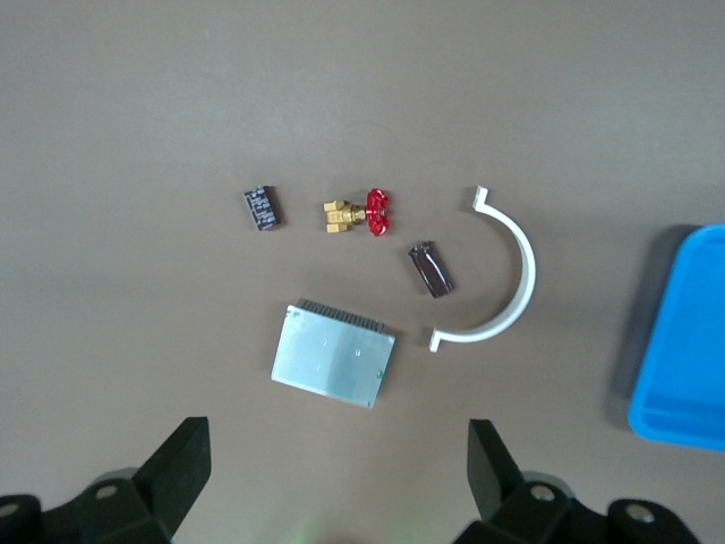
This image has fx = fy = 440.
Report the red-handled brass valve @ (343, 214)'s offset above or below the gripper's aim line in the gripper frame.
up by 4.0 in

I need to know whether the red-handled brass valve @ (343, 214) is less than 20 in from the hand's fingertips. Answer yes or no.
yes

